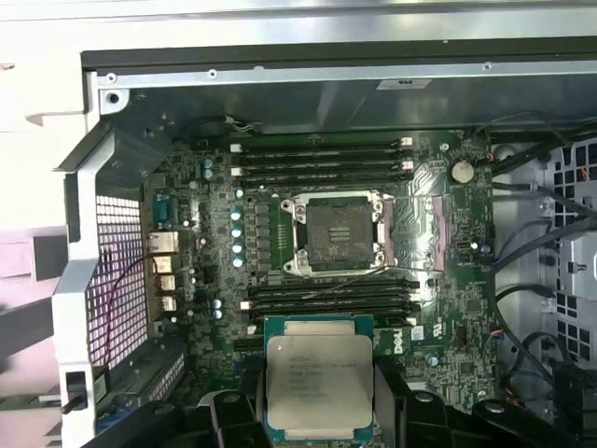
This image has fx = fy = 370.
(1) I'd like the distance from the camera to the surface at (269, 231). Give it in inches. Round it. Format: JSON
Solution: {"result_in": 13}
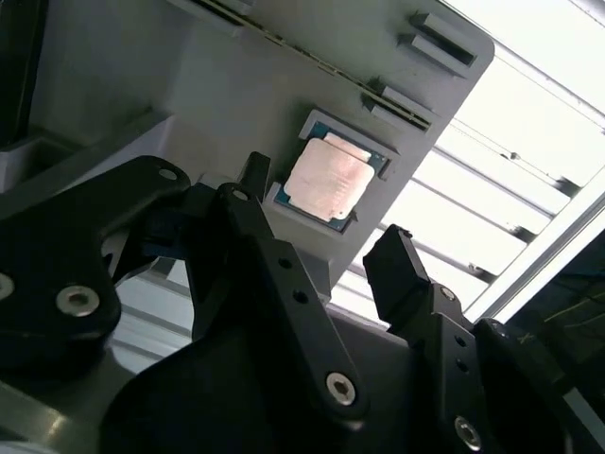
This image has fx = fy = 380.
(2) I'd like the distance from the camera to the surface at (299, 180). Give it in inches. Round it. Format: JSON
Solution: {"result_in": 9}
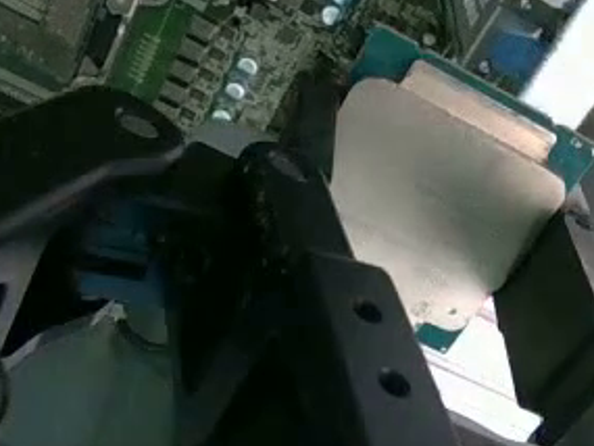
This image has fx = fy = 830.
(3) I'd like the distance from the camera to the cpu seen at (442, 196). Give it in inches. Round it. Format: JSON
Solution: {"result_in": 6}
